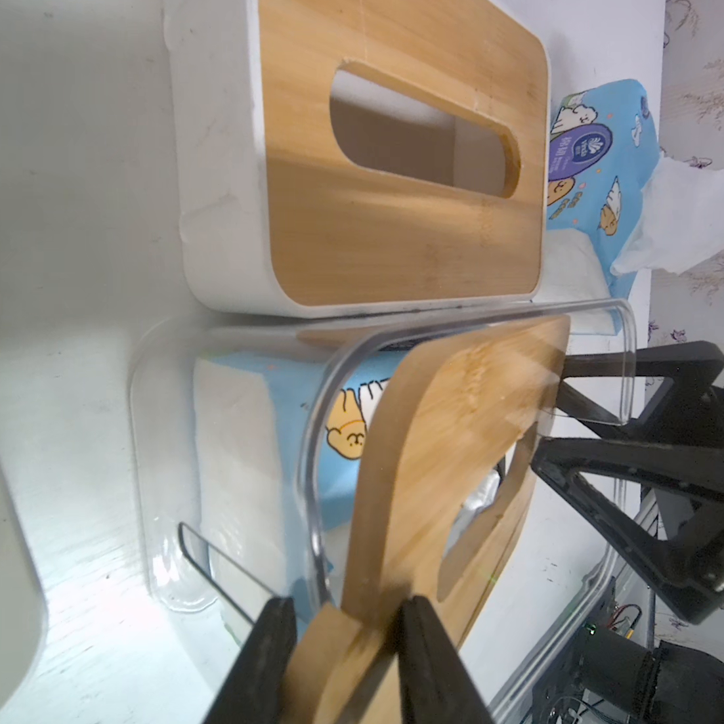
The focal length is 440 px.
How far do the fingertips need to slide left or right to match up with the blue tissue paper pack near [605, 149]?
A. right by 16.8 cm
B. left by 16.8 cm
A
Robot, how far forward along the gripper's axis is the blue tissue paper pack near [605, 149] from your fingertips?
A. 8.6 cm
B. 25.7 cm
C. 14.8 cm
B
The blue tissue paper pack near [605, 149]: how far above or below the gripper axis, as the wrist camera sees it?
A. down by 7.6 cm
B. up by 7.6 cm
B
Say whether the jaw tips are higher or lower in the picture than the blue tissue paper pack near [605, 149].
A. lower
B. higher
A
